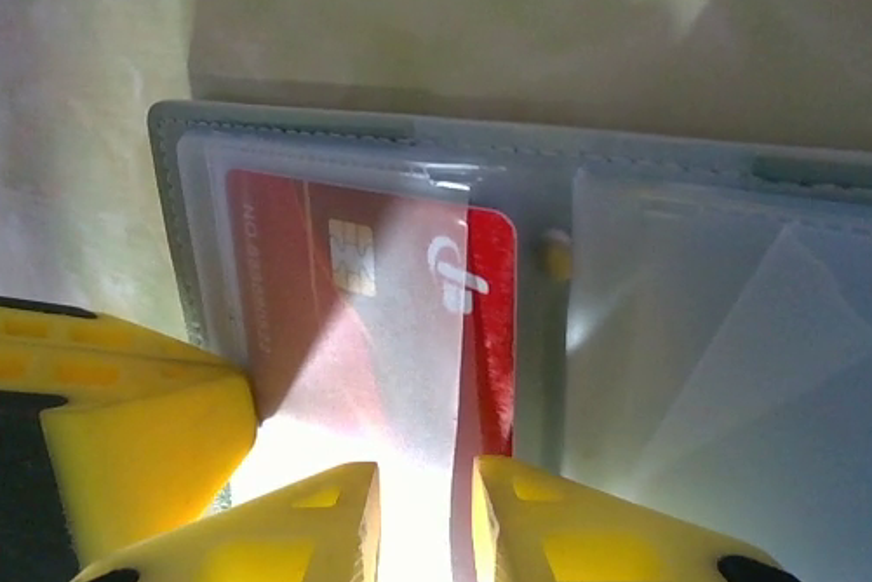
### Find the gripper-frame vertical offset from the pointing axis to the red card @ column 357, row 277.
up 2.3cm

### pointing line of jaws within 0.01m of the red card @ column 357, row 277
no

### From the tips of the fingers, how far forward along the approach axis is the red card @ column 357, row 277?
1.9cm

